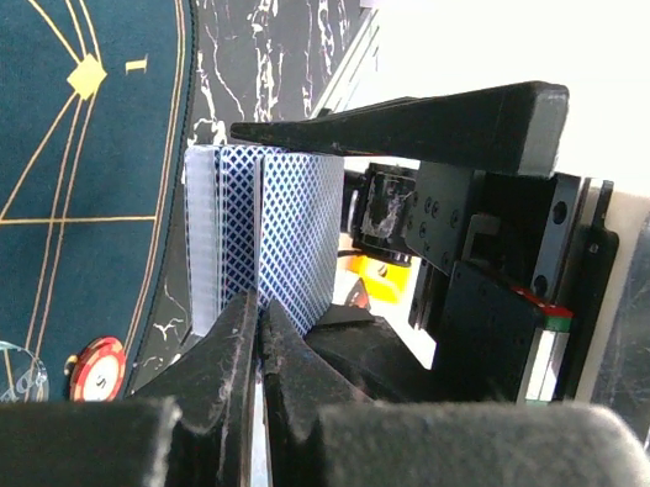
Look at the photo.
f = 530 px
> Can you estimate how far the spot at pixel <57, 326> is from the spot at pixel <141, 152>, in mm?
around 96 millimeters
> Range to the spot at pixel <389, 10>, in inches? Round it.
around 27 inches
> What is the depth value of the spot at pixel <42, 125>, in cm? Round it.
around 20 centimeters
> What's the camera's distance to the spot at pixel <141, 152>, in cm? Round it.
around 27 centimeters
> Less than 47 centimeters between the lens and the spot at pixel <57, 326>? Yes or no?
yes
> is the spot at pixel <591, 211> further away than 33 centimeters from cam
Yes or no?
no
